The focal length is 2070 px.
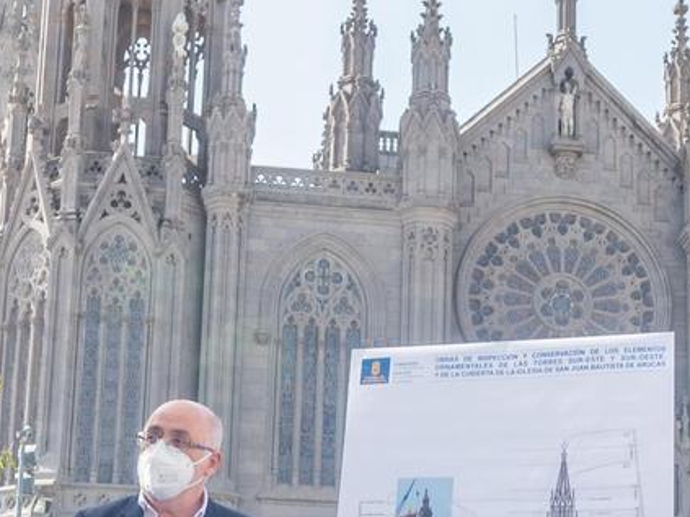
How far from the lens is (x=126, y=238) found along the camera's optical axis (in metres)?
36.2

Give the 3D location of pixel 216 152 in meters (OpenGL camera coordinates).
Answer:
(-2.31, 1.90, -37.07)

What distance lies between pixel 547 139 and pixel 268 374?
7.34 metres

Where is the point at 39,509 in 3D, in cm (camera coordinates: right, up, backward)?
(-506, -417, -3455)

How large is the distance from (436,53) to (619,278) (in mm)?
5455

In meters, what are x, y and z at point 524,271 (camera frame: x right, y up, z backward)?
(3.37, -0.24, -38.88)

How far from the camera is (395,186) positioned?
37.8 metres

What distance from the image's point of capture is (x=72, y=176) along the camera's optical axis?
36.2 meters

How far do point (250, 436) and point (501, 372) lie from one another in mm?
28414

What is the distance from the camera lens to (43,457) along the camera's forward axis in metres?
34.9

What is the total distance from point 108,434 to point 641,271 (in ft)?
34.8

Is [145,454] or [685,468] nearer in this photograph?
[145,454]

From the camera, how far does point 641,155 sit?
3969 cm

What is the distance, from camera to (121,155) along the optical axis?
36.1m

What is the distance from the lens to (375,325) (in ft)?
122

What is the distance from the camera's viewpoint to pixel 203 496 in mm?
7956

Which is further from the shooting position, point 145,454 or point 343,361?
point 343,361

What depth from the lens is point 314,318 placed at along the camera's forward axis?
37350 millimetres

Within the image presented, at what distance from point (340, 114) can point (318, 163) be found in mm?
4734

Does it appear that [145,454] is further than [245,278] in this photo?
No

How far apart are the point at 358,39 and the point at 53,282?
7.76 m
